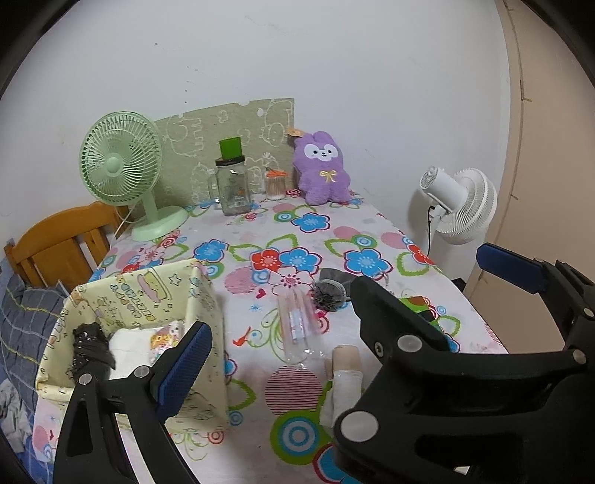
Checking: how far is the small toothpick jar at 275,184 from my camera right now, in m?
approximately 0.579 m
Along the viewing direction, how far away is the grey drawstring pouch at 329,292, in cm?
approximately 26.9 cm
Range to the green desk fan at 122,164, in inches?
approximately 12.7 in
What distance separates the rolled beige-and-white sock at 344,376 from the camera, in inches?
approximately 7.8 in
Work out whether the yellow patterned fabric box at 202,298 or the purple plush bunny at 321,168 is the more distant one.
the purple plush bunny
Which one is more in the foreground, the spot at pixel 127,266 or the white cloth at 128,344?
the white cloth at 128,344
